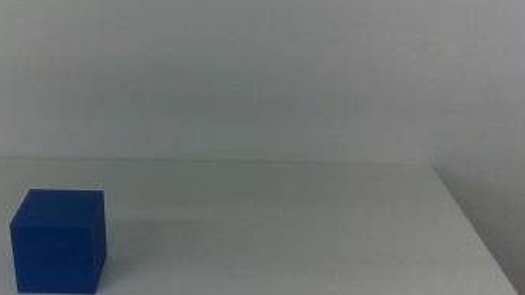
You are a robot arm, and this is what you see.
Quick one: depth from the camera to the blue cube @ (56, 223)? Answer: Close to 43.6 centimetres.
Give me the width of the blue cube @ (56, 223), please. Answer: Roughly 6.1 centimetres.
